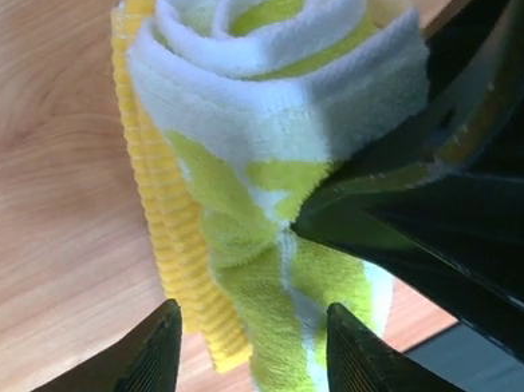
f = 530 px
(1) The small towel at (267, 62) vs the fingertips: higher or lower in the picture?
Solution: higher
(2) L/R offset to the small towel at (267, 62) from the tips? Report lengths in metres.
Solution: right by 0.003 m
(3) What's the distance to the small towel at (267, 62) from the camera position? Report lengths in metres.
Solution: 0.090 m
